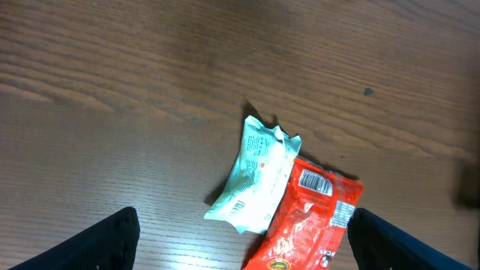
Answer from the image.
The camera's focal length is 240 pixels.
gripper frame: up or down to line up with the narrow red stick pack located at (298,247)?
Down.
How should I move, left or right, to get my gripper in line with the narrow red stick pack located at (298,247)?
Right.
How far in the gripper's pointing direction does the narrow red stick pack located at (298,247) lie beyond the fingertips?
Roughly 13.0 cm.
